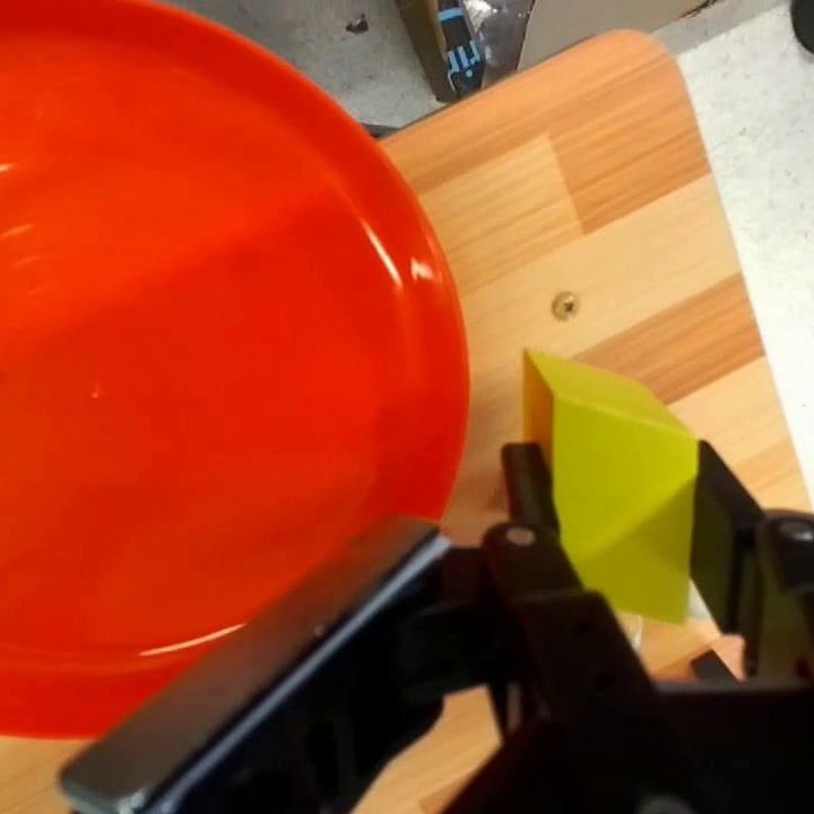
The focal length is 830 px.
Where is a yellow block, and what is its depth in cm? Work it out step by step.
Position in the image: (621, 450)
Edge pixels: (553, 486), (693, 486)
Apparent span = 693 - 553 = 140 px
Physical span: about 2.7 cm
Depth = focal length * physical span / apparent span = 830 * 2.7 / 140 = 16.0 cm
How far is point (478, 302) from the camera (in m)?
0.231
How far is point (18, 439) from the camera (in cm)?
21.9
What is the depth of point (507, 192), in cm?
22.3
